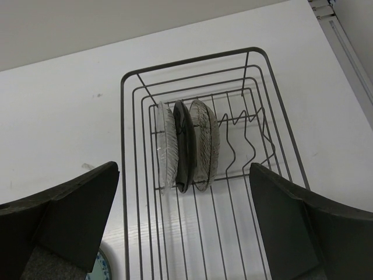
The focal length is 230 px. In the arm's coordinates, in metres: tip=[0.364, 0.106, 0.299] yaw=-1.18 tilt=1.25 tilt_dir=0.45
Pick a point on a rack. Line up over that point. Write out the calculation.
Rack: pixel (192, 61)
Spot straight below the gripper: (216, 206)
Error right in the picture ≈ -0.023 m
Error up in the picture ≈ 0.226 m
Picture right, in the arm's axes = (cos(yaw), sin(yaw)) = (cos(-1.18), sin(-1.18)) = (0.381, -0.925)
Picture up, in the arm's axes = (-sin(yaw), cos(yaw)) = (0.925, 0.381)
Move = error right × picture right + error up × picture up = -0.023 × (0.381, -0.925) + 0.226 × (0.925, 0.381) = (0.200, 0.107) m
Goal = tip + move = (0.364, 0.106) + (0.200, 0.107) = (0.564, 0.213) m
Distance to move = √(0.200² + 0.107²) = 0.227 m
Lined up before moving (within 0.02 m)? 0.227 ≥ 0.02, so no
